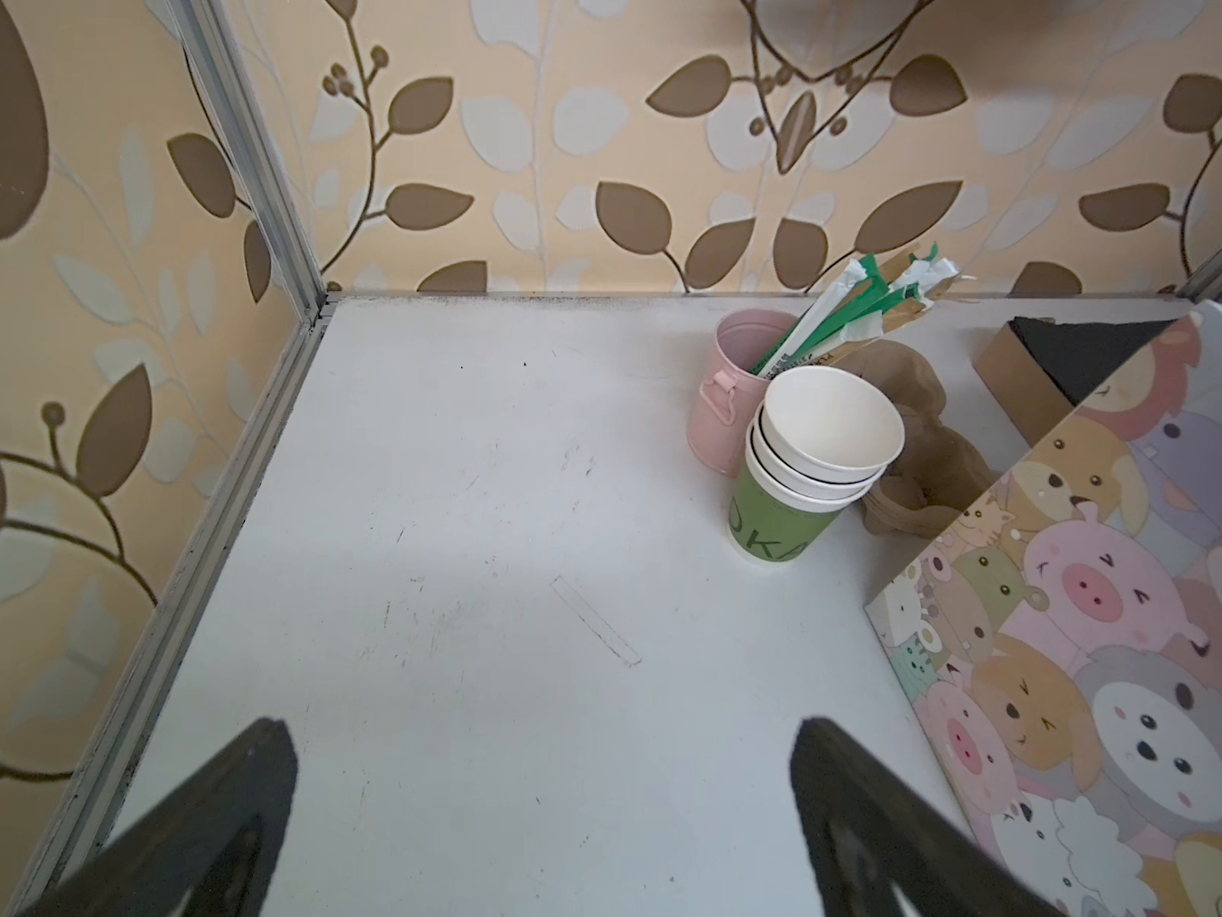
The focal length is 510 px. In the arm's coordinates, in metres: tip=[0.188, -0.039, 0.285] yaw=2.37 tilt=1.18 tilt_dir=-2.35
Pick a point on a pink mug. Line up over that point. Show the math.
Pink mug: at (728, 396)
Going straight down, the gripper lands at: (534, 878)
Offset right in the picture ≈ 0.159 m
Offset up in the picture ≈ 0.290 m
Picture right, in the arm's axes = (cos(yaw), sin(yaw)) = (cos(2.37), sin(2.37)) = (-0.717, 0.697)
Picture up, in the arm's axes = (-sin(yaw), cos(yaw)) = (-0.697, -0.717)
Move = offset right * picture right + offset up * picture up = 0.159 * (-0.717, 0.697) + 0.290 * (-0.697, -0.717) = (-0.316, -0.097) m
Goal = tip + move = (0.188, -0.039) + (-0.316, -0.097) = (-0.128, -0.136) m
Length of the move = sqrt((-0.316)^2 + (-0.097)^2) = 0.331 m
Lined up before moving (within 0.02 m)? 0.331 >= 0.02, so no
